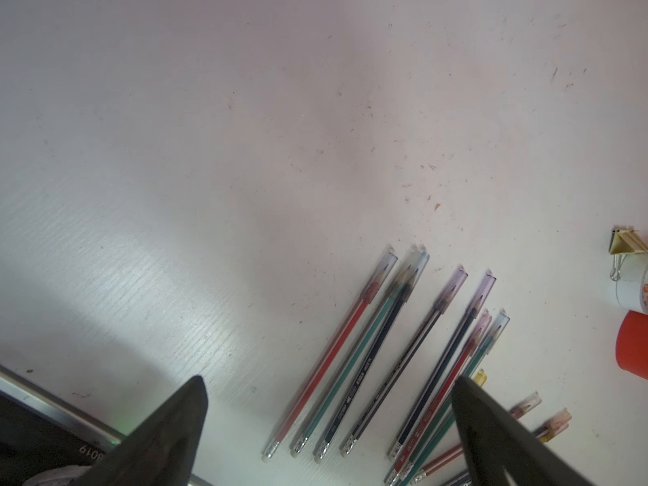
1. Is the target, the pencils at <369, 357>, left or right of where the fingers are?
right
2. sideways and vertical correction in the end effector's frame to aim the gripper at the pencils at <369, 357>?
Right: 3.8 cm / down: 11.7 cm
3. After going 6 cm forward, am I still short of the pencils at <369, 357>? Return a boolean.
True
